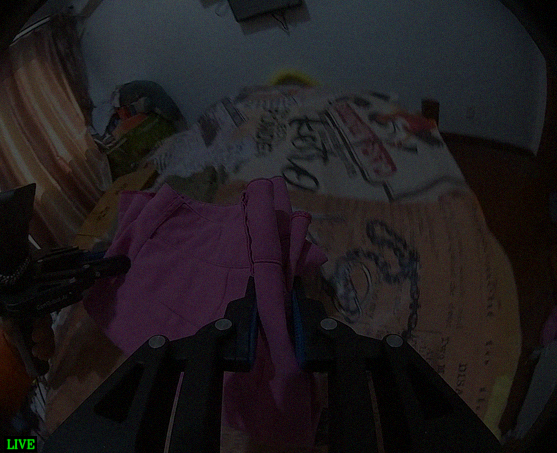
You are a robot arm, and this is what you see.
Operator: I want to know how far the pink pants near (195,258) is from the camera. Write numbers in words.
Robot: Seven inches
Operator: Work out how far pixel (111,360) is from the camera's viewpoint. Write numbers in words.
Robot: Five inches
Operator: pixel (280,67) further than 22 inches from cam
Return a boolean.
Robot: True
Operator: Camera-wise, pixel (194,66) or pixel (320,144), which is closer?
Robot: Pixel (320,144)
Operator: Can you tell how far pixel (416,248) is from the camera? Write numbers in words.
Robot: Seven inches
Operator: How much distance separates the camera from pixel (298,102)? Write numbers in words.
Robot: Nineteen inches
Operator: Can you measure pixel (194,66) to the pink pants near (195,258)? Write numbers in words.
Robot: Sixty-two inches
